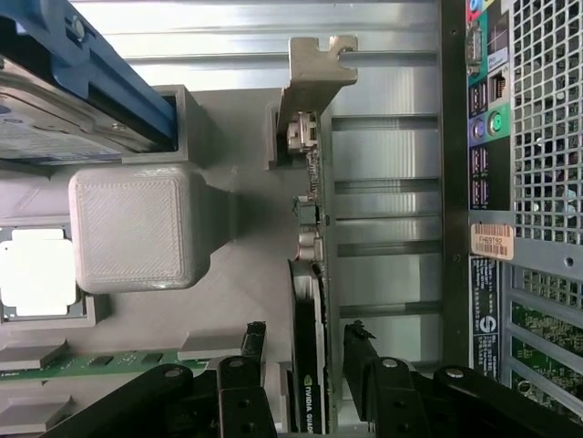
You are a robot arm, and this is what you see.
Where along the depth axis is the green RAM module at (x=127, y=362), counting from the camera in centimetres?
Maybe 20.3 cm.

